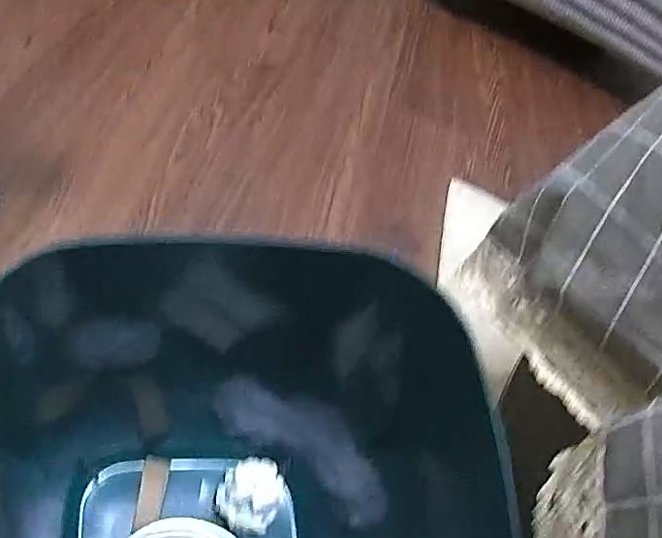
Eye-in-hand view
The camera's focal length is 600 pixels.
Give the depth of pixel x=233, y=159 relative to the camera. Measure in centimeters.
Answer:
68.9
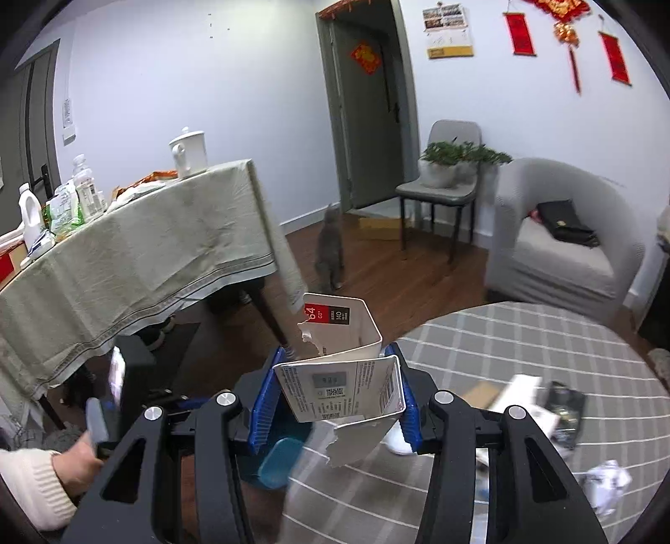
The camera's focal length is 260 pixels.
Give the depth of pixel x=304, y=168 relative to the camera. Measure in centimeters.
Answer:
202.7
